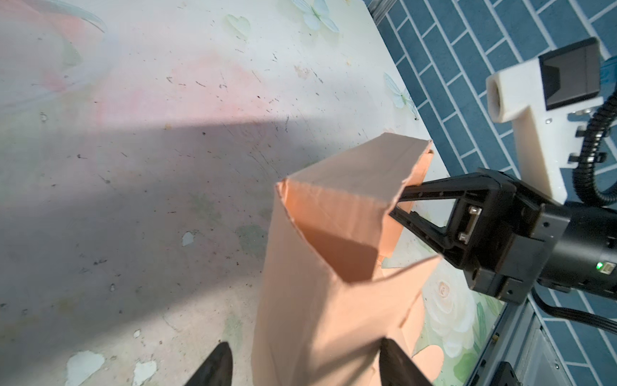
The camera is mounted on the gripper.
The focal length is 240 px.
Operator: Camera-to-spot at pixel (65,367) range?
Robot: 144mm.
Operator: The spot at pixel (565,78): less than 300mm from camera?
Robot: Yep.
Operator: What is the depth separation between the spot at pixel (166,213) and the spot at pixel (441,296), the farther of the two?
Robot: 169mm.
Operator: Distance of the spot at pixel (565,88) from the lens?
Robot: 153mm.
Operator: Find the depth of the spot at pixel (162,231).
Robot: 204mm.
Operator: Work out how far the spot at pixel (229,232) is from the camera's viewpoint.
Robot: 234mm.
